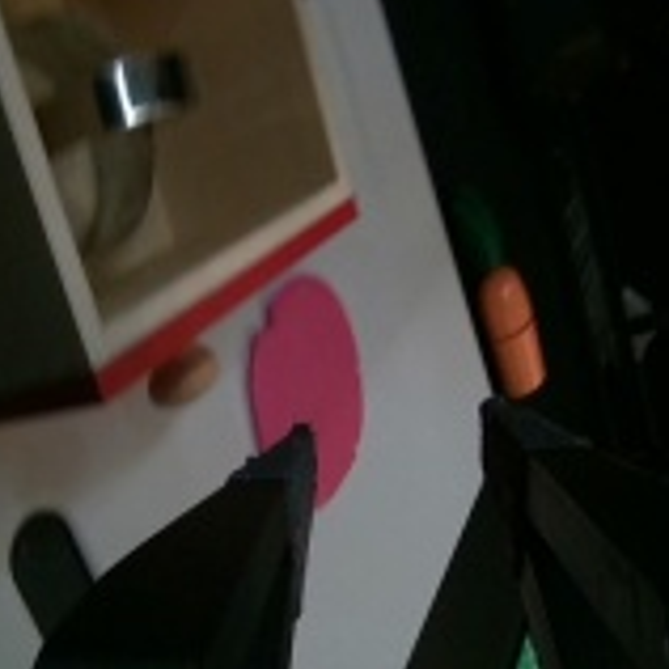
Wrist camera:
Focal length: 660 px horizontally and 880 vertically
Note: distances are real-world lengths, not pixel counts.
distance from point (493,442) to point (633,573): 5.7 cm
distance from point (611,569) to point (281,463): 6.0 cm
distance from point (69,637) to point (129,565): 1.5 cm
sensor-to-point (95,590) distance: 8.6 cm
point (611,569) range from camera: 8.3 cm
